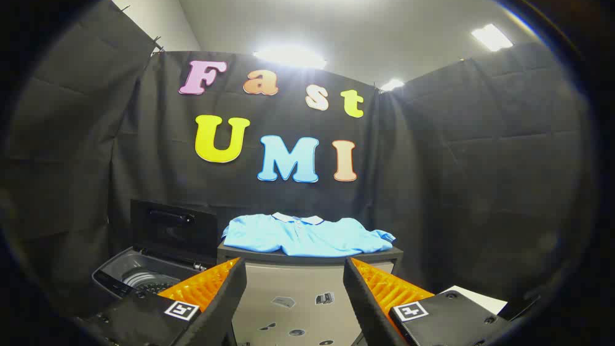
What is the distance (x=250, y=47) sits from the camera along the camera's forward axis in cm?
242.6

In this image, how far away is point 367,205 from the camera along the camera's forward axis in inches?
50.27

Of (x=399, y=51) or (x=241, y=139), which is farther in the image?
(x=399, y=51)

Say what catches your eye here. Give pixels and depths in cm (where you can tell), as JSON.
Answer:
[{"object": "light blue polo shirt", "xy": [304, 234], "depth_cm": 43.5}, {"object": "washing machine", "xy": [138, 276]}, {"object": "beige cabinet", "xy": [295, 322], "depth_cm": 30.6}]

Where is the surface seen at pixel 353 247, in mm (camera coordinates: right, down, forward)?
(92, 168, 365)

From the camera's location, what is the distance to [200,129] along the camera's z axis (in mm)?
1036

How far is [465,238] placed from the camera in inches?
28.74

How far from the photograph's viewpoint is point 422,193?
102.0cm

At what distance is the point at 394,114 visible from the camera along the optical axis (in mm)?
1319

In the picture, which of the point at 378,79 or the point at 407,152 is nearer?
the point at 407,152

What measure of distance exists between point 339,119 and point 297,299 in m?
1.266

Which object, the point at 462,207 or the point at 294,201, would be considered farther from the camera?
the point at 294,201

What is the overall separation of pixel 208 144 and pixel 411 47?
116.55 inches

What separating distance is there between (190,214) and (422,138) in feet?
4.182

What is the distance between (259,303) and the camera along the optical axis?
29.8 cm

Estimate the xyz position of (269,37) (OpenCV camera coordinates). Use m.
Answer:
(-0.522, -2.247, 2.222)

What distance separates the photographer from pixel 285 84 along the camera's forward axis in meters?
1.265

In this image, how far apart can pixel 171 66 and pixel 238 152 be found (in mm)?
885
